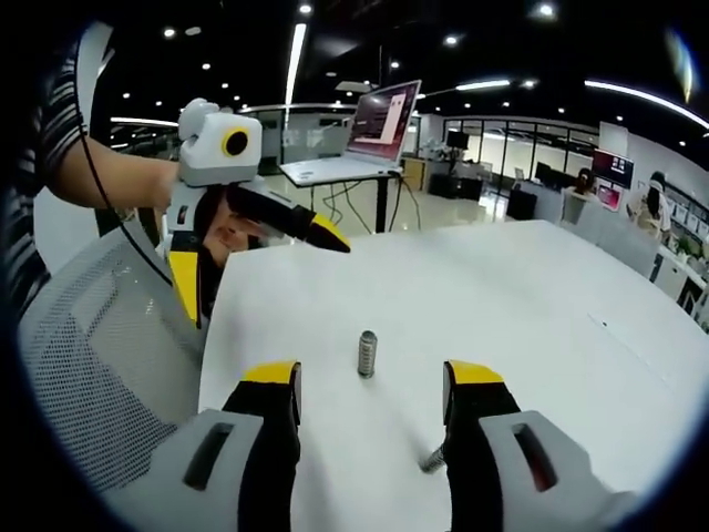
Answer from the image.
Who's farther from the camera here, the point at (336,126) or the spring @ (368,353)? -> The point at (336,126)
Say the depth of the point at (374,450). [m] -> 0.145 metres
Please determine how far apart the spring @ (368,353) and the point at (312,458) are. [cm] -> 10.9 centimetres
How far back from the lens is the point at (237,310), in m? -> 0.297 metres
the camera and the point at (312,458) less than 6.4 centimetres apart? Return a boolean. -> False
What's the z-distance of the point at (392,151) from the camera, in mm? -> 544 millimetres
